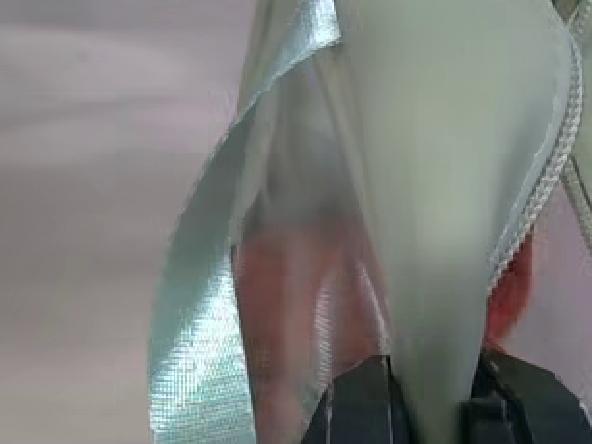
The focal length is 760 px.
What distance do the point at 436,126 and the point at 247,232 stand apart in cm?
5.3

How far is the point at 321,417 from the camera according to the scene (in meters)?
0.07

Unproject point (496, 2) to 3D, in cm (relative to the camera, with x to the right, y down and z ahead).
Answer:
(3.0, -3.3, 11.6)

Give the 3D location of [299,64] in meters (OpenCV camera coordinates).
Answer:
(0.001, -0.027, 0.134)

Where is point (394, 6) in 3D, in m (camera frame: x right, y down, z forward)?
(0.015, -0.032, 0.115)

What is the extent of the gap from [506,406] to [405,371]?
0.036 feet

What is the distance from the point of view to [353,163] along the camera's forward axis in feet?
0.33

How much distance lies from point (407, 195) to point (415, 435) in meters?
0.03

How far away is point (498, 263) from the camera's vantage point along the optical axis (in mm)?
89

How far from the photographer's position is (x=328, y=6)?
0.420 ft

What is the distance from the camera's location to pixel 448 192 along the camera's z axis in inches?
3.55

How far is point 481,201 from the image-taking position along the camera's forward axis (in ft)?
0.30

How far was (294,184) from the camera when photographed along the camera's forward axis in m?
0.14

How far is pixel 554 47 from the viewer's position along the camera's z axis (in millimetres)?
110

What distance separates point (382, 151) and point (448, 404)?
3.5cm

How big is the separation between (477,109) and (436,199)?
0.058 feet

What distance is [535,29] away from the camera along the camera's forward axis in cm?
11.2

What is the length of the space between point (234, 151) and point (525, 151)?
0.06 meters
